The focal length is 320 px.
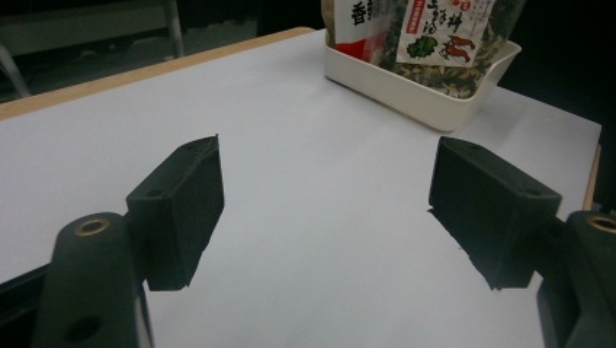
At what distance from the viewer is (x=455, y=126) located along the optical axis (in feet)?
1.297

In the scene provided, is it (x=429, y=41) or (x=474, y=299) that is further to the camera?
(x=429, y=41)

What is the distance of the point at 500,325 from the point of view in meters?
0.221

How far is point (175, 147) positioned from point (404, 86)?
280 mm

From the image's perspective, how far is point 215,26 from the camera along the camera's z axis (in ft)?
7.864

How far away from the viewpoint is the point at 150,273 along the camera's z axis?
0.078 m

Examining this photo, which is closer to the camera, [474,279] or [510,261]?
[510,261]

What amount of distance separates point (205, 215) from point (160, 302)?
148 mm

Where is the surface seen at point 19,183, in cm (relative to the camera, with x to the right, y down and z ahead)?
(-24.3, 0.8, 26.4)

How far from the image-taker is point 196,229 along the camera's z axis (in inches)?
3.43

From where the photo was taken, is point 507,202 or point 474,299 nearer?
point 507,202

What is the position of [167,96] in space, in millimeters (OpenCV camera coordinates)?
(-177, -98, 396)

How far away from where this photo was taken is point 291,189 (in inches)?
11.72

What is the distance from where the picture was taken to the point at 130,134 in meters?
0.331

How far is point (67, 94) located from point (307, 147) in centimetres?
32.6

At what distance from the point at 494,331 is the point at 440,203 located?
172mm

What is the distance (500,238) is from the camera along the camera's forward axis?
0.081m
